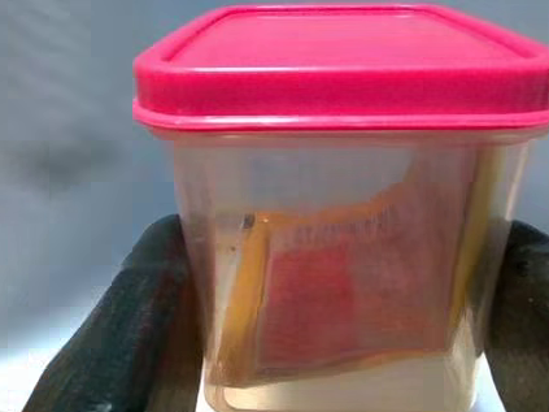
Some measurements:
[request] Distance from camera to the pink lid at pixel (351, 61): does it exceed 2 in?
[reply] yes
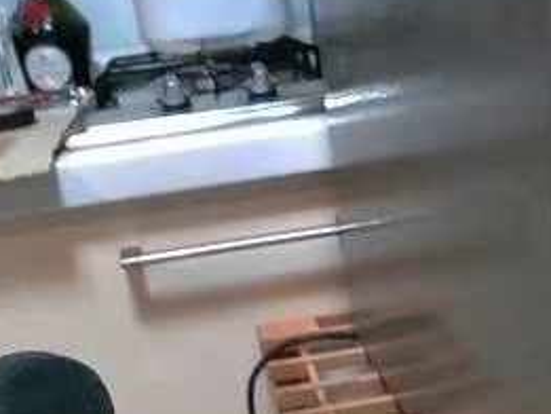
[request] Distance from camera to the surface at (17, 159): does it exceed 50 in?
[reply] no
